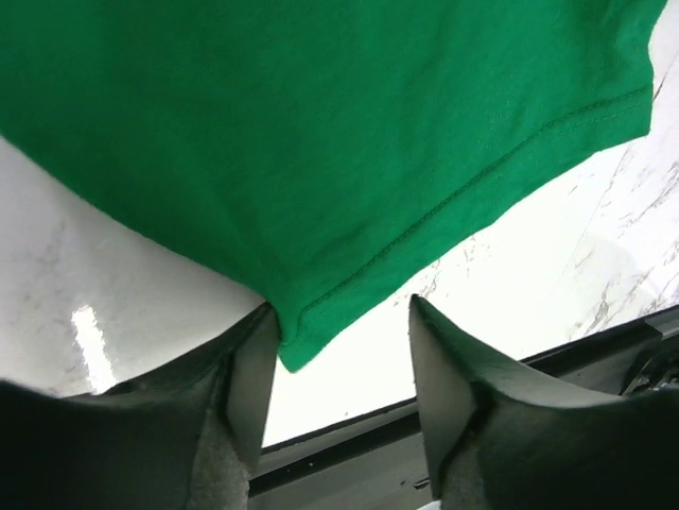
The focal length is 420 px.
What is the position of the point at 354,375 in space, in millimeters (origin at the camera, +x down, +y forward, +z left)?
(57, 199, -4)

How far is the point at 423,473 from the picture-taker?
29.6 cm

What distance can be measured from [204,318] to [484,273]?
128 millimetres

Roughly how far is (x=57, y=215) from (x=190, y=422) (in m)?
0.067

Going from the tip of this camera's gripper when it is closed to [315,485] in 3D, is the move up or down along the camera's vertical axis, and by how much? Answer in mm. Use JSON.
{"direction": "down", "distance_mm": 113}

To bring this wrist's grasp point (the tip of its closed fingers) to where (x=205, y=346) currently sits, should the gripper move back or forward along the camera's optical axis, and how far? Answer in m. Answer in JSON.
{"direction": "back", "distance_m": 0.050}

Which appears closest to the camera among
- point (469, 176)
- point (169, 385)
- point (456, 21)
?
point (169, 385)

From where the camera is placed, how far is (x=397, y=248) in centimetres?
15.9

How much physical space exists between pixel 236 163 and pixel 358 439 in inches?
7.37

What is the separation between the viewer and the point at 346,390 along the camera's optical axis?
0.202 meters

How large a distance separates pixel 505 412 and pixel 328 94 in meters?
0.090

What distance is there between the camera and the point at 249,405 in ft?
0.368

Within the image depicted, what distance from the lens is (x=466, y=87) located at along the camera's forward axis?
133mm

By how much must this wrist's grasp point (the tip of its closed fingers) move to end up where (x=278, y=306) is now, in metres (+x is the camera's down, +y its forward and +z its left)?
(-0.001, 0.001, 0.023)

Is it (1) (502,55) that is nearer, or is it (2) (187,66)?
(2) (187,66)

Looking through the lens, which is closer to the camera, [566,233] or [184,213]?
[184,213]

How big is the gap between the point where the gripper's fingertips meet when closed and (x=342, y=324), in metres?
0.023

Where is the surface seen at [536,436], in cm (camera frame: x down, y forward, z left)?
(2.3, 5.3, -2.4)

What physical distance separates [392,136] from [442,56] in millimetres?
27

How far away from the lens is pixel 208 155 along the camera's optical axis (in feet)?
0.361

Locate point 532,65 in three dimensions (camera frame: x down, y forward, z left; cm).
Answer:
(-6.5, 14.0, -6.3)

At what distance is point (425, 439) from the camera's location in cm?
12.6

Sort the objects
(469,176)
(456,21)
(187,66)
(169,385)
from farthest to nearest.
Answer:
(469,176) → (456,21) → (187,66) → (169,385)

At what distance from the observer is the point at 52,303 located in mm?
113

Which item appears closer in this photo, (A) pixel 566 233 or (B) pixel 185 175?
(B) pixel 185 175

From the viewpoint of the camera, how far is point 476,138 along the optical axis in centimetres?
14.7

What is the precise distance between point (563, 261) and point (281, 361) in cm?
16.1
